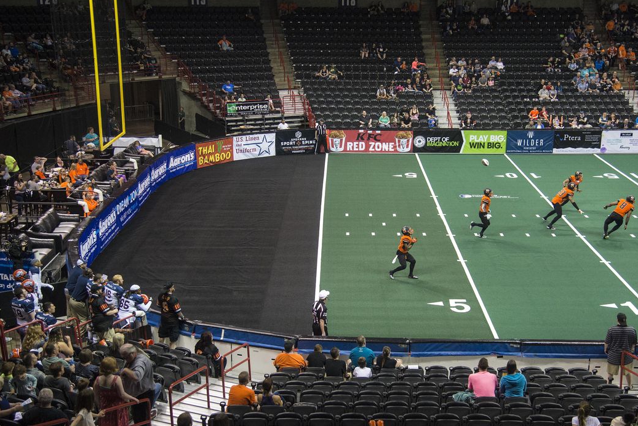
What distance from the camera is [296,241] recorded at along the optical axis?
21483 mm

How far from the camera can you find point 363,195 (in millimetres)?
26353

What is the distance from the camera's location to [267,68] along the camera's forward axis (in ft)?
128

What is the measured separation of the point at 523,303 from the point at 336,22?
2929 cm

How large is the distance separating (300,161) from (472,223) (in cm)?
1125

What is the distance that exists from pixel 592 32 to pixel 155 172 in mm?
28993

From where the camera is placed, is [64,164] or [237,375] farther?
[64,164]

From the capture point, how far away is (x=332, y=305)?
17.2m

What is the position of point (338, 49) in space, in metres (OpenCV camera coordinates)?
(1.13, -9.34, 41.12)

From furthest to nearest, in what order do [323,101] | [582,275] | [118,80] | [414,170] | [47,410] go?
1. [323,101]
2. [414,170]
3. [118,80]
4. [582,275]
5. [47,410]

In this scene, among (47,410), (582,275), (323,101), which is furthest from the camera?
(323,101)

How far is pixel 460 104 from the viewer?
37.2 meters

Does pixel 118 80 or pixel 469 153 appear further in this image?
pixel 469 153

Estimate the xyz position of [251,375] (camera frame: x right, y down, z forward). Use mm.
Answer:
(-1257, 3055, 13578)

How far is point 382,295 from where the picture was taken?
58.5ft

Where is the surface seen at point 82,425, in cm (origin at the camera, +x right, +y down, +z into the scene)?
(-254, 228, 780)

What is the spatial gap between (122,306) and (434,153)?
70.6 feet

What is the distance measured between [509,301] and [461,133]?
1661 centimetres

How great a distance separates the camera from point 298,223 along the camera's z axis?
75.9 ft

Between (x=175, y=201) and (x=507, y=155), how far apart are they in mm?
15738

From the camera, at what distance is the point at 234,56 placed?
39.4 meters

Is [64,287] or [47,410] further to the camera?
[64,287]

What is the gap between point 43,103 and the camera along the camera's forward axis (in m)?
28.5
